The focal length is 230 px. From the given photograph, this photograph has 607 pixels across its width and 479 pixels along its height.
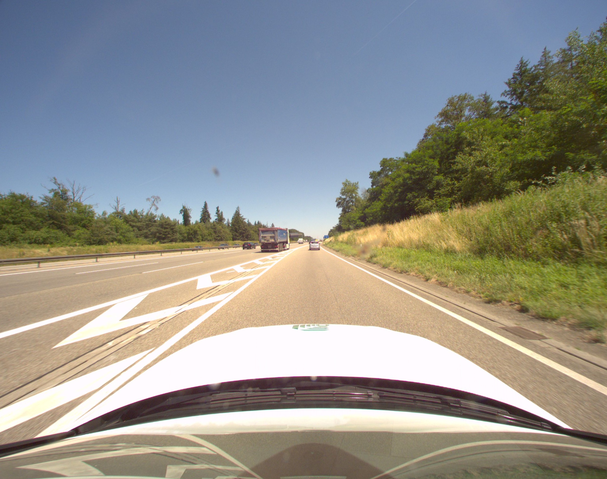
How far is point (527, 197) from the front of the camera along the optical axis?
8068mm

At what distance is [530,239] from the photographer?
21.9 feet

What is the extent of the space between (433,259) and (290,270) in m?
6.37

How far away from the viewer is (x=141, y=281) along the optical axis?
8.83m

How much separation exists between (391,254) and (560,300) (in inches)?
361

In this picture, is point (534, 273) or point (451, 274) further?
point (451, 274)

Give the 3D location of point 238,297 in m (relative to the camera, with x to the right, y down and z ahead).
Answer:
(-1.84, 1.57, 6.06)

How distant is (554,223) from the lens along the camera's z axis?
6.42m

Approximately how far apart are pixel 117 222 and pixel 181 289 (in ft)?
264

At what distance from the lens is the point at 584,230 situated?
552 cm

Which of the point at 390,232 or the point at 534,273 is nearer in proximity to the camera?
the point at 534,273

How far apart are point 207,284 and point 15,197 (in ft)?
246

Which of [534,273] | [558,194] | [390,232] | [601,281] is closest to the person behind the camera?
[601,281]

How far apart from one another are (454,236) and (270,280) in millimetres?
8632

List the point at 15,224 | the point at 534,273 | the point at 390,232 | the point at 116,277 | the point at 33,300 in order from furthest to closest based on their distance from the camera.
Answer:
1. the point at 15,224
2. the point at 390,232
3. the point at 116,277
4. the point at 33,300
5. the point at 534,273

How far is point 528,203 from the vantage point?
835 cm

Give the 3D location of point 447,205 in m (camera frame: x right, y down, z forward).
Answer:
(14.46, -3.36, 23.45)

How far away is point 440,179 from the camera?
24.0 metres

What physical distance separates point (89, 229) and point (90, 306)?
73270mm

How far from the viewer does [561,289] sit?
15.1 ft

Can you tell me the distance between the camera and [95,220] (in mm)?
63002

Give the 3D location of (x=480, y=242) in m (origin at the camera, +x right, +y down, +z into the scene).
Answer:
(6.31, 0.16, 8.28)

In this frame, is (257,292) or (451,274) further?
(451,274)
